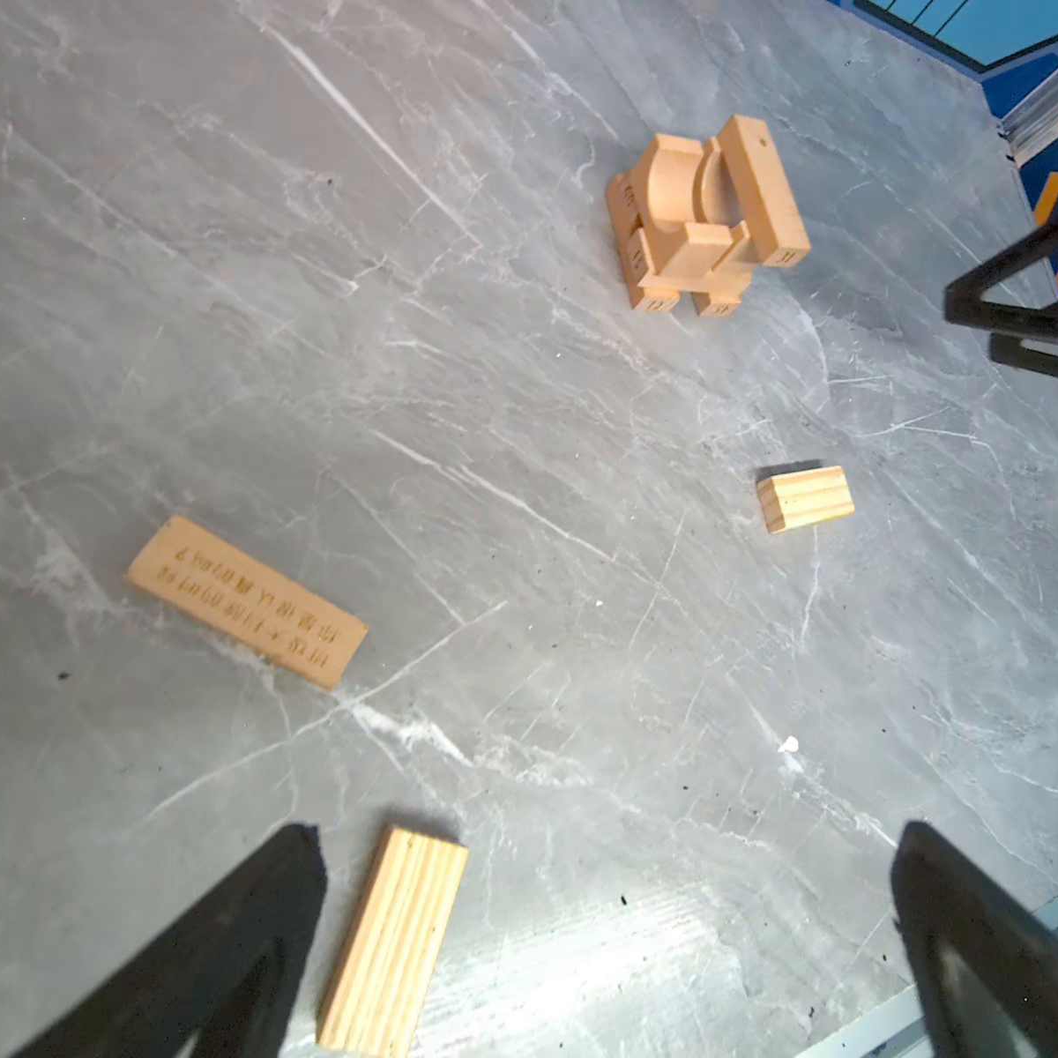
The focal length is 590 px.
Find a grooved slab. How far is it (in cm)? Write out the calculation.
Location: (374, 997)
Edge pixels: (349, 933), (436, 959)
Apparent size = sqrt((436 - 349)**2 + (959 - 933)**2) = 91 px
Actual size ~ 3.1 cm
Depth = focal length * actual size / apparent size = 590 * 3.1 / 91 = 20.1 cm
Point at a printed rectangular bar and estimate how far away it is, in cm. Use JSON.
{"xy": [191, 570], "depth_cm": 20.4}
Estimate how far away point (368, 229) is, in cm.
28.2
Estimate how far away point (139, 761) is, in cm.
19.6
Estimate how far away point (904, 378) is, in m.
0.448
